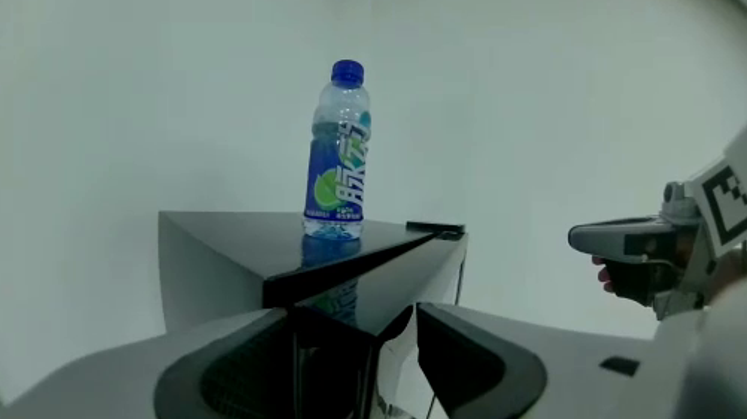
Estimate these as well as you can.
Measured along its longest side, the blue label is about 10.0cm.
The width across the blue label works out to 5.9cm.
